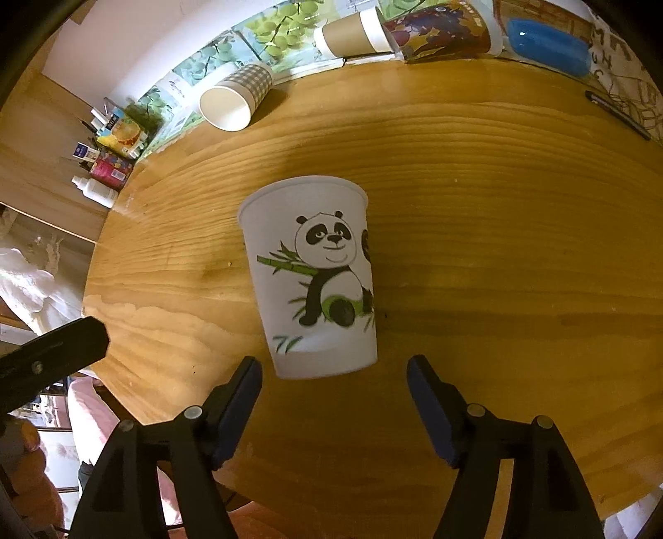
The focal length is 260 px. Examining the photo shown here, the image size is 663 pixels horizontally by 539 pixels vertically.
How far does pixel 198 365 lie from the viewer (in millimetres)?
193

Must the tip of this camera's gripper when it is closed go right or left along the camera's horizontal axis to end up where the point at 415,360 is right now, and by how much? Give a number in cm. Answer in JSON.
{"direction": "right", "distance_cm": 3.4}

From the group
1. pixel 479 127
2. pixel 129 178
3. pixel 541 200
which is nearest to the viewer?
pixel 541 200

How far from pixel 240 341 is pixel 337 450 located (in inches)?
4.12

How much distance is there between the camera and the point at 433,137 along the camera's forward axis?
0.16m

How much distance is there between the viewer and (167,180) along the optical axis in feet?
0.95

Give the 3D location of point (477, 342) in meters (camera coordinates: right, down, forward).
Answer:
(0.081, 0.028, 0.128)

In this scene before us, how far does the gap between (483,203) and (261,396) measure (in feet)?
0.66

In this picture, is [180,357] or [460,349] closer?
[460,349]

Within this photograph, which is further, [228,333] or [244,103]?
[244,103]

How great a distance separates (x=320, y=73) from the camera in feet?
0.76

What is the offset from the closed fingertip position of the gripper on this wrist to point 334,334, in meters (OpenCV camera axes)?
(-0.001, -0.019, -0.023)

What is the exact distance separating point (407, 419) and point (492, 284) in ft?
0.31

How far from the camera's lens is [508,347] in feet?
0.40

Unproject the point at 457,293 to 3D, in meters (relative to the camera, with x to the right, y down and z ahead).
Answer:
(0.071, 0.001, 0.138)

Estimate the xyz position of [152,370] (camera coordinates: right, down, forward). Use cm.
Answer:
(-19.9, 8.5, 21.7)

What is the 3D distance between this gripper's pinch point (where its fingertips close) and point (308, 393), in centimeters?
4.3

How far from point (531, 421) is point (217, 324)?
23.6 centimetres

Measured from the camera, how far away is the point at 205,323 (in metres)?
0.20

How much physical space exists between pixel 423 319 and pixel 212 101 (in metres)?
0.31

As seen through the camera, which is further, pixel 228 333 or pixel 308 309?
pixel 228 333

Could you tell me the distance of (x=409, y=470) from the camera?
0.12 metres

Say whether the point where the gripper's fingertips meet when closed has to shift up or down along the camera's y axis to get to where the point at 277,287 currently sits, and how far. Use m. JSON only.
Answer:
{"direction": "up", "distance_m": 0.039}

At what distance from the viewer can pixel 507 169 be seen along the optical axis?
139mm

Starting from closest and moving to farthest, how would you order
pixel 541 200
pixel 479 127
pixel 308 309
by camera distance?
pixel 308 309 → pixel 541 200 → pixel 479 127

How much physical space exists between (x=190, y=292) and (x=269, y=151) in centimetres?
15.5

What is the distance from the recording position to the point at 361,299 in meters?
0.11
